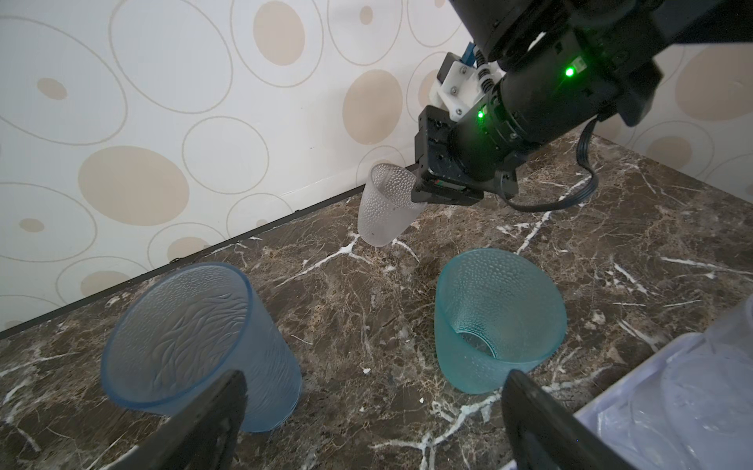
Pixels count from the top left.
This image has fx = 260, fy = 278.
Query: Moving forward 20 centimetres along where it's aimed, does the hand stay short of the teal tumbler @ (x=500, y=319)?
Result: No.
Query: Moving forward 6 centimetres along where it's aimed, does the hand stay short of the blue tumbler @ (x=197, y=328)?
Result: Yes.
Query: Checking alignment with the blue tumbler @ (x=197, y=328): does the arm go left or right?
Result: Left.
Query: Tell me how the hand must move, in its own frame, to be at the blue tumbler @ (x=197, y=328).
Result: Left 13.0 centimetres, then down 5.9 centimetres, then forward 8.7 centimetres.
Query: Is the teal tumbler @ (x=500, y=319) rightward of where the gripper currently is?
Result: Yes.
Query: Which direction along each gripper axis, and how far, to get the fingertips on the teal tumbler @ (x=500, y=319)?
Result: Right 11.3 centimetres, then down 7.7 centimetres, then forward 11.2 centimetres.
